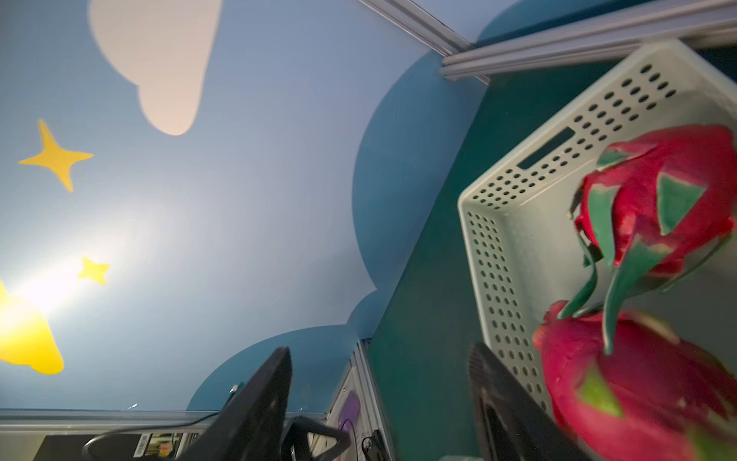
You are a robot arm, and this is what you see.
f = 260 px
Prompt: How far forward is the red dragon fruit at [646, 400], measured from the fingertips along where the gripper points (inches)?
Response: About 1.5 in.

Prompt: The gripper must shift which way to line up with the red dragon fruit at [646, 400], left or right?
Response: Right.

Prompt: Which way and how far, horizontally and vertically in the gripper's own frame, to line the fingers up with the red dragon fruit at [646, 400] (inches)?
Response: 6.7 in to the right; 3.2 in down.

